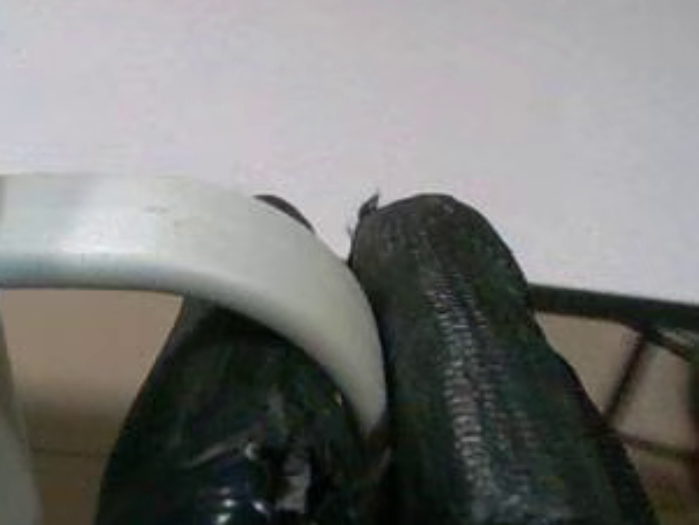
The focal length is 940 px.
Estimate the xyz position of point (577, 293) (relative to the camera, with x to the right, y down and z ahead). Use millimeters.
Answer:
(84, 11, 360)

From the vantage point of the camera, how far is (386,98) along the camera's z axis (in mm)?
460

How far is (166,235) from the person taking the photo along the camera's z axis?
0.219ft

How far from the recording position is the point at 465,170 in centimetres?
41.6

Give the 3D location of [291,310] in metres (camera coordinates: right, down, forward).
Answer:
(-0.004, 0.003, 0.065)

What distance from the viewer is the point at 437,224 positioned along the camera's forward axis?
82 millimetres

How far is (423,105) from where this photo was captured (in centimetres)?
46.0

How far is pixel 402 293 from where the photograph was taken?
0.074 metres

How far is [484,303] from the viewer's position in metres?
0.072

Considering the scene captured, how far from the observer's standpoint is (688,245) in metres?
0.399

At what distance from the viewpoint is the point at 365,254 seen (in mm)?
84

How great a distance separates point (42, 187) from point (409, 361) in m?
0.032

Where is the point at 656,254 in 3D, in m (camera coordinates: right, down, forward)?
(0.122, -0.004, 0.388)

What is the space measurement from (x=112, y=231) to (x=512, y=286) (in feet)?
0.104
